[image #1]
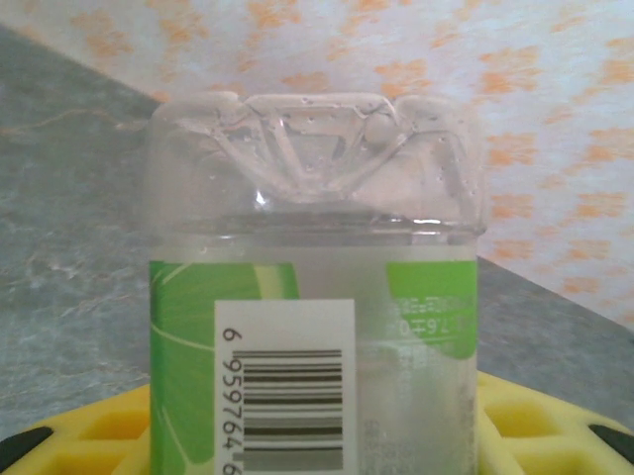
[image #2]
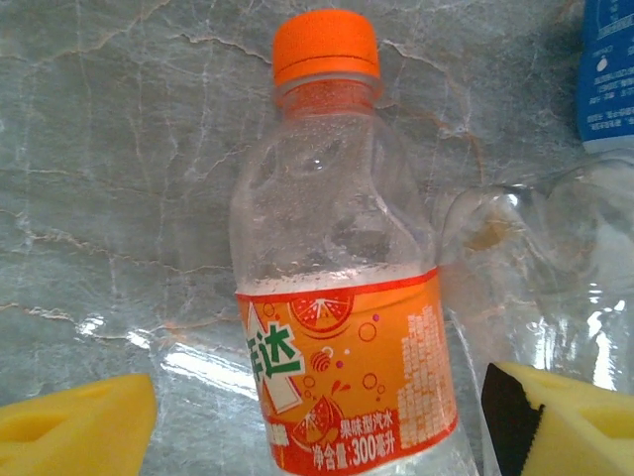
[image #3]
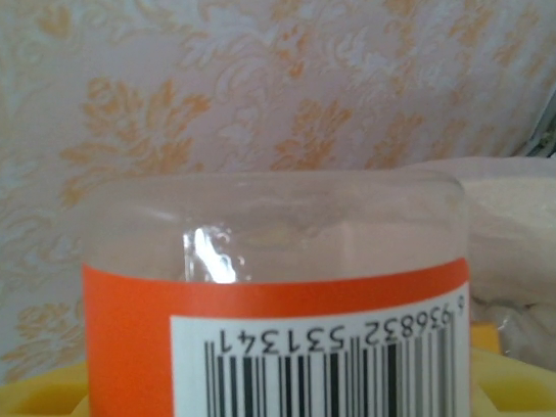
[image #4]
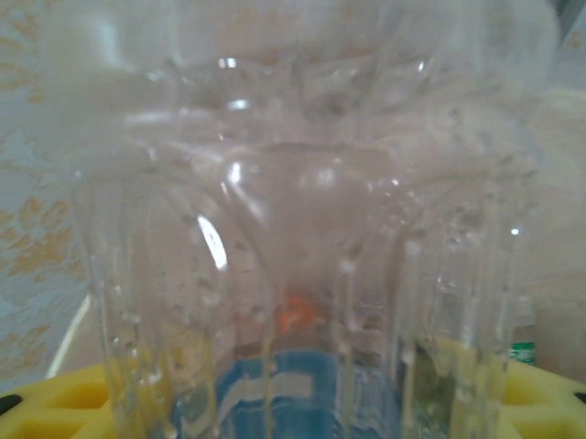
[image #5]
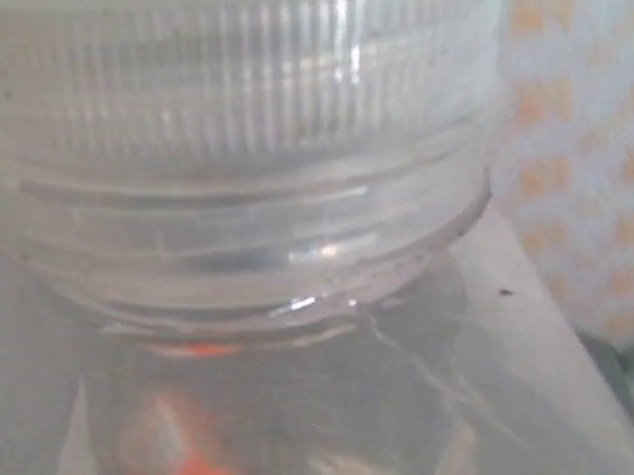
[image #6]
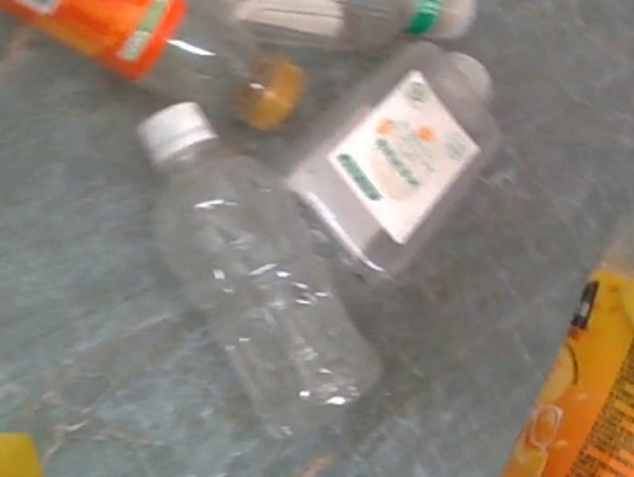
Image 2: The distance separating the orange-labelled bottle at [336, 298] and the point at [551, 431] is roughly 4.5 centimetres.
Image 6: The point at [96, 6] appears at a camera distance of 30.7 centimetres.
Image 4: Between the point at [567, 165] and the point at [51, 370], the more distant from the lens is the point at [51, 370].
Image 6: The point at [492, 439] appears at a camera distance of 43.3 centimetres.
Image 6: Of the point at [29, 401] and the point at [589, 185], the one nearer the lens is the point at [29, 401].
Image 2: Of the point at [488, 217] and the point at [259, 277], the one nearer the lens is the point at [259, 277].
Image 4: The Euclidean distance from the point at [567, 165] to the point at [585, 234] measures 4.2 centimetres.
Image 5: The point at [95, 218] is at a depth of 25.4 centimetres.
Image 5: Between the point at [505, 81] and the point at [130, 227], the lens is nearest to the point at [130, 227].
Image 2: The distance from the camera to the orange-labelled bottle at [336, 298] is 8.6 centimetres.
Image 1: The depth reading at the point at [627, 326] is 65.9 centimetres.
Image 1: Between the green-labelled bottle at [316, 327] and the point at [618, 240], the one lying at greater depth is the point at [618, 240].
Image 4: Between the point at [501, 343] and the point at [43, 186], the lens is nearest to the point at [43, 186].
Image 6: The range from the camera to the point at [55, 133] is 34.2 centimetres.
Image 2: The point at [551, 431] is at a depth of 6.6 centimetres.
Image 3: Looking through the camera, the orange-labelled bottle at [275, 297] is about 4.7 centimetres away.
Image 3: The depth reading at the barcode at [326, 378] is 4.7 centimetres.
